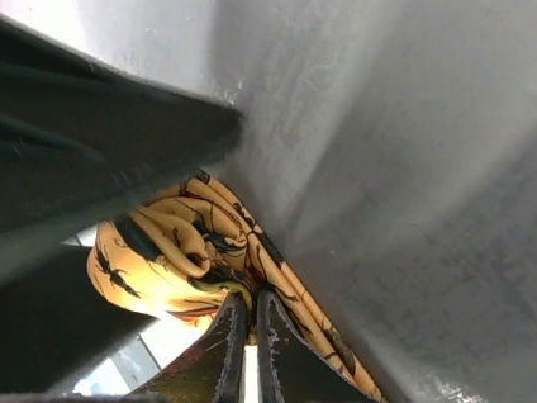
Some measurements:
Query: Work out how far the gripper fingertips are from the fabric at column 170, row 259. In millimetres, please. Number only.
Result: 31
